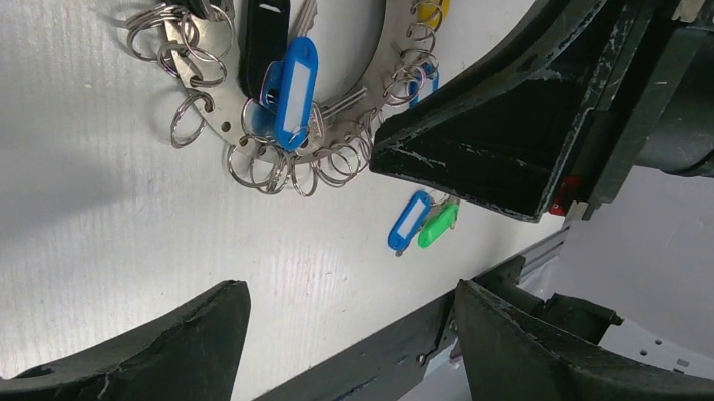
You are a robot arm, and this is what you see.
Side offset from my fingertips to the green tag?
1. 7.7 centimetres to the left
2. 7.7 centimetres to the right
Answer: 2.
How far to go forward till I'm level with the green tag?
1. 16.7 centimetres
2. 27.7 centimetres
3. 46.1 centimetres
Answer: 1.
